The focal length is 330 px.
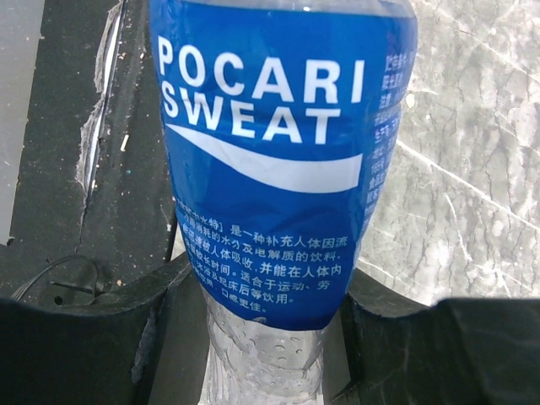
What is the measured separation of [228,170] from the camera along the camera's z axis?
0.190 ft

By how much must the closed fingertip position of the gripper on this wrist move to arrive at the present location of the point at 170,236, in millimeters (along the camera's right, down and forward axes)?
(-67, 6, 77)

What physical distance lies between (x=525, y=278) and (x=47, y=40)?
353 millimetres

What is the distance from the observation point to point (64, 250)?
0.230 metres

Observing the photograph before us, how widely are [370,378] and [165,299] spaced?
0.049m

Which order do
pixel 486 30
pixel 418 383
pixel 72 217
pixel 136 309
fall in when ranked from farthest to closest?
pixel 72 217 → pixel 486 30 → pixel 136 309 → pixel 418 383

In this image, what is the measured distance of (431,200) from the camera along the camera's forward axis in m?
0.212

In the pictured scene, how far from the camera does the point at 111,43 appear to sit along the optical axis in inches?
8.71

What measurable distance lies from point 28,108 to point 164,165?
105mm

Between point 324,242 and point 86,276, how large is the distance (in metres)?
0.224

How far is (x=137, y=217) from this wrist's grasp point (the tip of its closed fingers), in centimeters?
11.9

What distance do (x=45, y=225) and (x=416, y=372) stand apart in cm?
25.9

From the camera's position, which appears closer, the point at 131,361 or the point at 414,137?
the point at 131,361

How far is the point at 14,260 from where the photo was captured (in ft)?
0.763

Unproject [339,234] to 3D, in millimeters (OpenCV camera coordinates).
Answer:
(12, 6, 63)

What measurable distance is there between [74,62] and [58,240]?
0.122 m

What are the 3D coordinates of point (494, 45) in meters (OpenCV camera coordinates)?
(0.137, -0.097, 0.205)

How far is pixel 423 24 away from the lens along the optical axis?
0.684 feet

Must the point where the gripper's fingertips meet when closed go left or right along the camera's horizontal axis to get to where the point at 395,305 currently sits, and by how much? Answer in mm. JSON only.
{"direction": "right", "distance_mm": 31}

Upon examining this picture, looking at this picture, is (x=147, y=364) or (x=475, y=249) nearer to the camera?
(x=147, y=364)

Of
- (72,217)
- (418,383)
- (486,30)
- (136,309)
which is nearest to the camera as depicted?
(418,383)

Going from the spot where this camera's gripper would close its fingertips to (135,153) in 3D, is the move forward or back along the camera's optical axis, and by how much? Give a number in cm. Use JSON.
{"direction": "forward", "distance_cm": 7.6}

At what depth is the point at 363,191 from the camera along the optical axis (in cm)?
6.0

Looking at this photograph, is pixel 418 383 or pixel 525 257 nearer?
pixel 418 383

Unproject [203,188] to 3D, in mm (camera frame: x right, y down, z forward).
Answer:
(-14, -2, 63)

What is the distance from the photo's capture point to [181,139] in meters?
0.061

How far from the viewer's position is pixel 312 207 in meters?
0.058
